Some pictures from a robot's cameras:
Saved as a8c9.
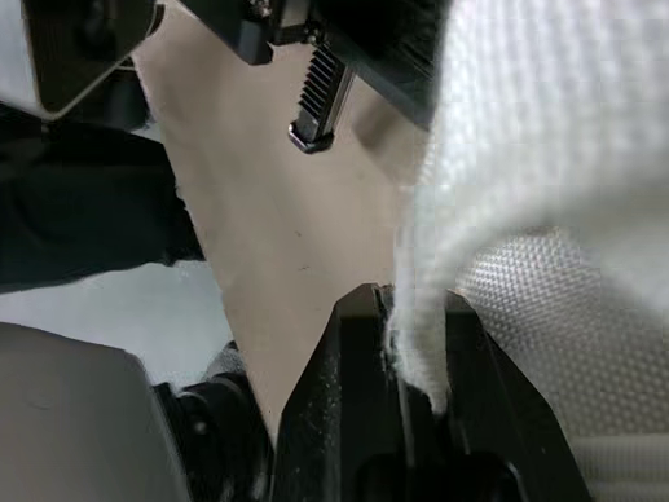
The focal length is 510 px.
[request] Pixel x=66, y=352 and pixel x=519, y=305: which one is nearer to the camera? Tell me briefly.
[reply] The closer one is pixel x=519, y=305.
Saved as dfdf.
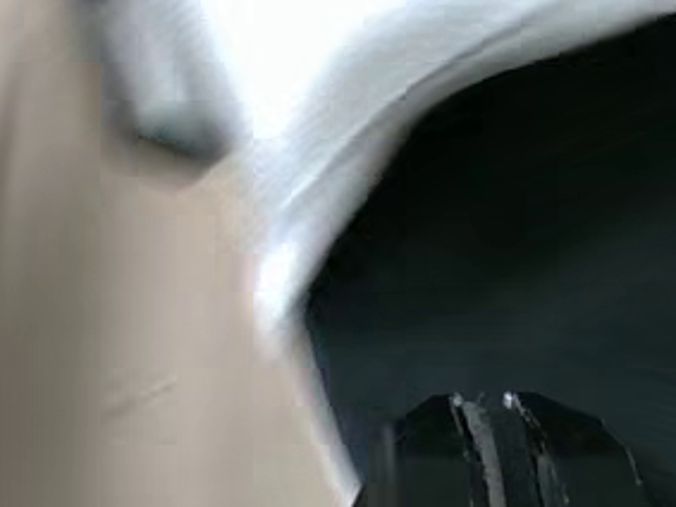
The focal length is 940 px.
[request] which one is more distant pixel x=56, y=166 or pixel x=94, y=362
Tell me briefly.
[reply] pixel x=56, y=166
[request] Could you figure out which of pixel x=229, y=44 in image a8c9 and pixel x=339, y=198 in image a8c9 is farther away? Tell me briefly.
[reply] The more distant is pixel x=339, y=198 in image a8c9.
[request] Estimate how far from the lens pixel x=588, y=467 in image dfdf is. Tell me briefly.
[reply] That's 6.9 cm.
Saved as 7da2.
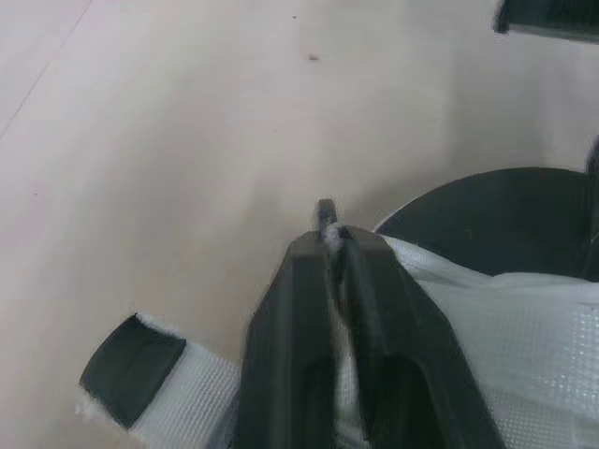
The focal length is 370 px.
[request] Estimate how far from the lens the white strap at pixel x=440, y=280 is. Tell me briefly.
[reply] 8.5 cm, roughly.
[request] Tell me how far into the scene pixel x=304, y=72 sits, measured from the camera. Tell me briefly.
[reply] Roughly 15.2 cm from the viewpoint.
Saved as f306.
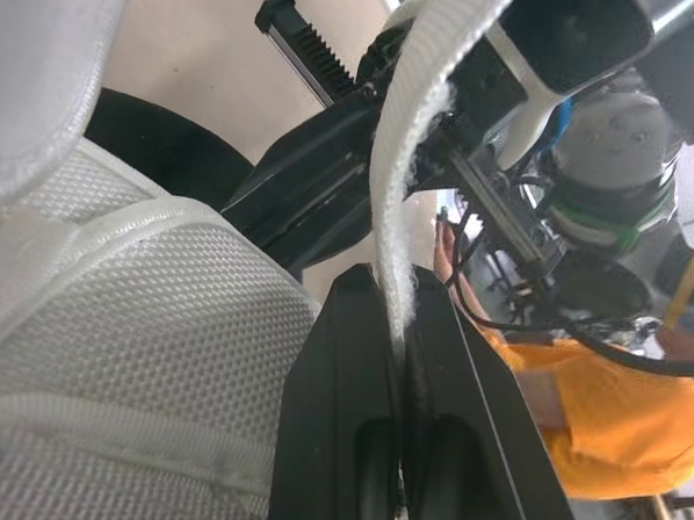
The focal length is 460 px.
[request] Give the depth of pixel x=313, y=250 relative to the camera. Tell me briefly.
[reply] Close to 11.0 cm.
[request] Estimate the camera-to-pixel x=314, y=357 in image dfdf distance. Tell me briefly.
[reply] 11.8 cm.
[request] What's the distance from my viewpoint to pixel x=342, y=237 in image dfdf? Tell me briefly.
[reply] Around 11.9 cm.
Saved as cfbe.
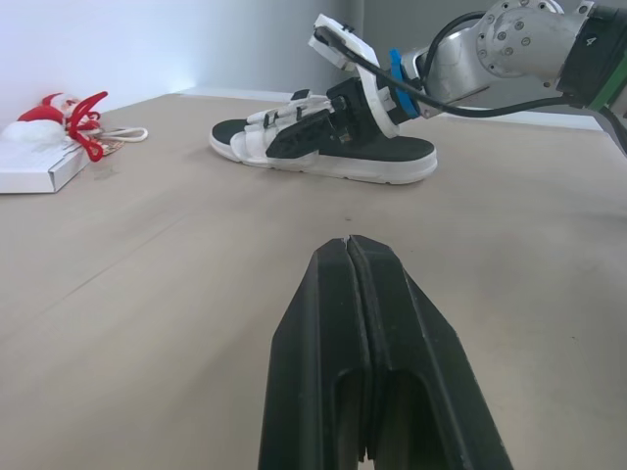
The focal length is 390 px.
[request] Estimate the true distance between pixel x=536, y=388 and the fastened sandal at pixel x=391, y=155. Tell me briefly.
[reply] About 24.4 cm.
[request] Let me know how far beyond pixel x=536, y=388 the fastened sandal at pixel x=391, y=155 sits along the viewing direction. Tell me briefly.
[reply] Just about 19.5 cm.
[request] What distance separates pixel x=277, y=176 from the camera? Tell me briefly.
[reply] It's roughly 38.8 cm from the lens.
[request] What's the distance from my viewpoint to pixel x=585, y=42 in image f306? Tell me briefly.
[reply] Estimated at 9.7 cm.
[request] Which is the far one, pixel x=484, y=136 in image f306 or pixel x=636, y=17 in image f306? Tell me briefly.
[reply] Pixel x=484, y=136 in image f306, I'd say.
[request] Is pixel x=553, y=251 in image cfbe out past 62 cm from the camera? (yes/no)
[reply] no
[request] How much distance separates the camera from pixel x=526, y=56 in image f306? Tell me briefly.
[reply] It's about 11.1 cm away.
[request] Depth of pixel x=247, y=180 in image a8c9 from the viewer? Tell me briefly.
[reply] Maybe 20.9 cm.
